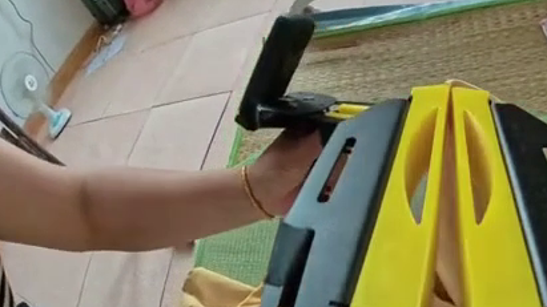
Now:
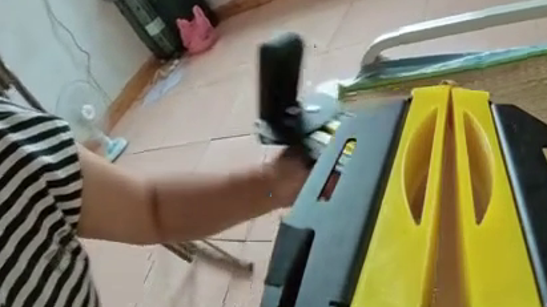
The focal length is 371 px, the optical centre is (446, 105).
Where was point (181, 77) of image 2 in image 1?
[125, 42]
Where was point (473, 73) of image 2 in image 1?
[410, 26]
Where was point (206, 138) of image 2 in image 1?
[147, 107]
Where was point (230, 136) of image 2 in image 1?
[174, 101]
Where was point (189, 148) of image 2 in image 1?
[130, 118]
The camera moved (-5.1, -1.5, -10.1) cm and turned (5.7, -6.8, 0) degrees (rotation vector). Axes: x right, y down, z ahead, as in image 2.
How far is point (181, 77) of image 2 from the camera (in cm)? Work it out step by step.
Match in image 1: (125, 42)
Lens distortion: too large to triangulate
Depth ≈ 379.3 cm
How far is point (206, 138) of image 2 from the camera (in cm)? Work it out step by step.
Match in image 1: (147, 107)
Lens distortion: too large to triangulate
Depth ≈ 266.1 cm
